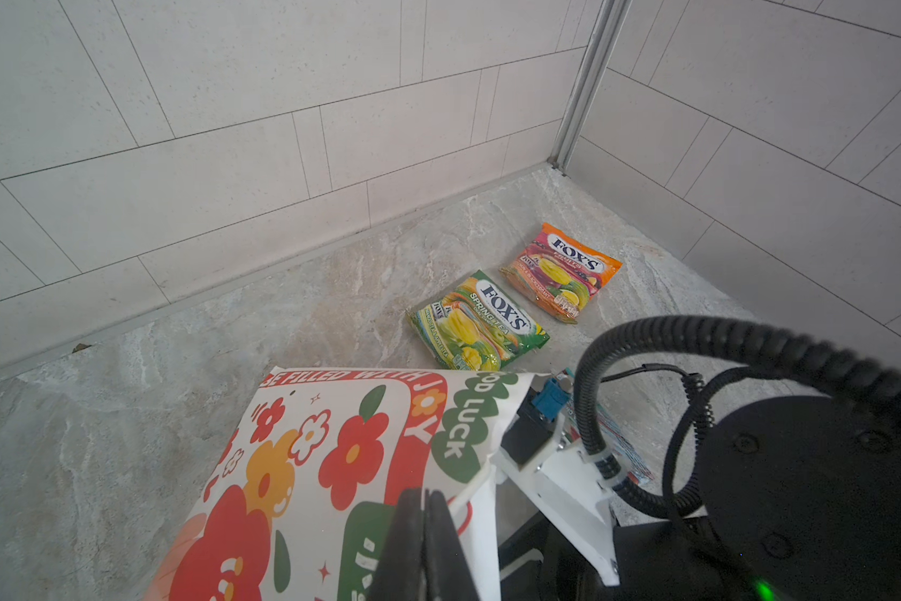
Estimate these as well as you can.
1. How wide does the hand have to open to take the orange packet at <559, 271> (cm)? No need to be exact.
12 cm
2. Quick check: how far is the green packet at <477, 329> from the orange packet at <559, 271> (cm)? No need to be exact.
16 cm
